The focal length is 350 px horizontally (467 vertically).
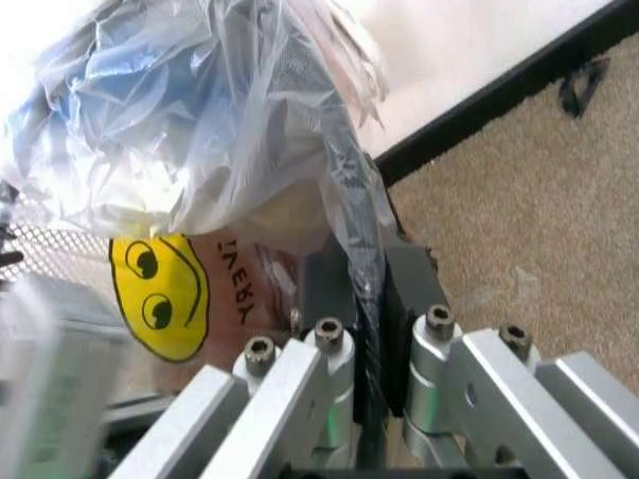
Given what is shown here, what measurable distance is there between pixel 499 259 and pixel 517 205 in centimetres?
6.0

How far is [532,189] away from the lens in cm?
42.6

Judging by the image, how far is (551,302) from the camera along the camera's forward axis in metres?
0.369

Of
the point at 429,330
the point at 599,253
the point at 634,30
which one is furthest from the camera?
the point at 634,30

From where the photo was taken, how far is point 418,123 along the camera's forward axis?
484 millimetres

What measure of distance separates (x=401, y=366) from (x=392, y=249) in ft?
0.091

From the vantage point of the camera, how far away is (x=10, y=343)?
3.72 inches

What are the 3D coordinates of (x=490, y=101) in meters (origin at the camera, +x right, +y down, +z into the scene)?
(0.233, -0.142, 0.470)

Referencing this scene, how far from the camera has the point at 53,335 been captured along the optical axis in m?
0.091

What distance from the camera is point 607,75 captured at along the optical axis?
17.10 inches

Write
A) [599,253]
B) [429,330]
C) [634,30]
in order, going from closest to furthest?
1. [429,330]
2. [599,253]
3. [634,30]

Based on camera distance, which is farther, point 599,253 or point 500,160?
point 500,160

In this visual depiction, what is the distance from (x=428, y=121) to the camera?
48.4 centimetres

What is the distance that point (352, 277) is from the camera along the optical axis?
4.05 inches

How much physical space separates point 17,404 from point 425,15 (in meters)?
0.434

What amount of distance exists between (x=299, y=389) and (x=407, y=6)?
40.5cm

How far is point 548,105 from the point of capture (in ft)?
1.495

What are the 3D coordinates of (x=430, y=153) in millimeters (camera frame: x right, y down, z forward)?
(164, -95, 507)

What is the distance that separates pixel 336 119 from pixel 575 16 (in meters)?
0.478

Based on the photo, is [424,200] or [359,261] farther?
[424,200]

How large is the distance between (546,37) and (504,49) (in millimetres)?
53

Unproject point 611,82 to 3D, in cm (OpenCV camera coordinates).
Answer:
(36.7, -14.8, 42.8)
